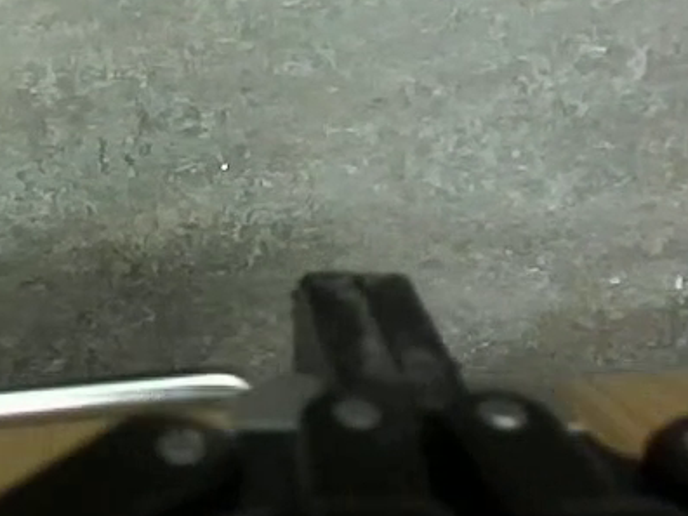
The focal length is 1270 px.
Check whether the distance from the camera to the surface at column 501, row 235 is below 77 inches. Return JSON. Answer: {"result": true}
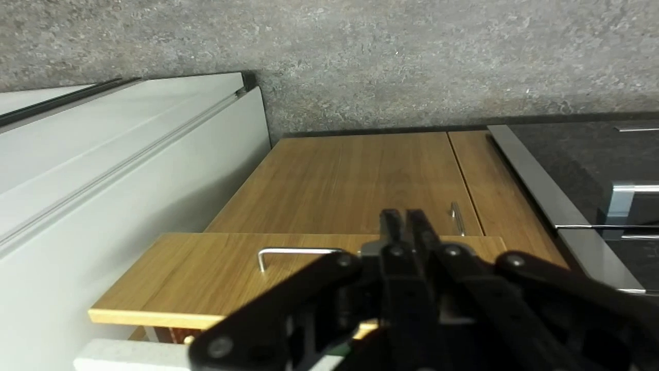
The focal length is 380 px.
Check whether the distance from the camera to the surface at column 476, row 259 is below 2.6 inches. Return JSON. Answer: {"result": false}
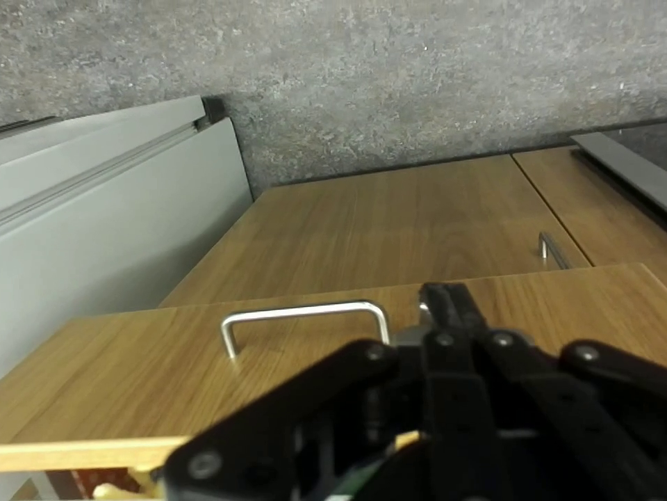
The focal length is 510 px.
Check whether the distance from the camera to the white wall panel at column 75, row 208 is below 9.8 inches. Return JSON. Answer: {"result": false}
